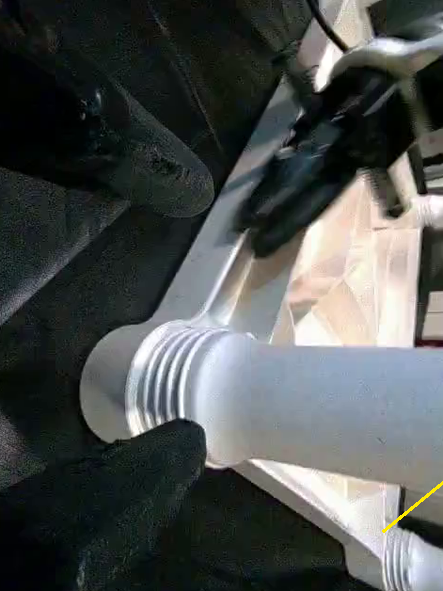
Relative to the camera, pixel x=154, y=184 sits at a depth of 80 mm.
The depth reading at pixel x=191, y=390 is 138 mm.
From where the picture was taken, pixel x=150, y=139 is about 72 mm away.
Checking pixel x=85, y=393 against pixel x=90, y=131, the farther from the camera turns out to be pixel x=85, y=393.
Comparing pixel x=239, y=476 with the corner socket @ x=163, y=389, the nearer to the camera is the corner socket @ x=163, y=389.
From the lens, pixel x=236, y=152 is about 288 mm away.
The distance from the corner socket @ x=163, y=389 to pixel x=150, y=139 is 97 mm.
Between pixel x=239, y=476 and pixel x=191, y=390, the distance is 141 mm.
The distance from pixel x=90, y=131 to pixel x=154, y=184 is 21 mm.
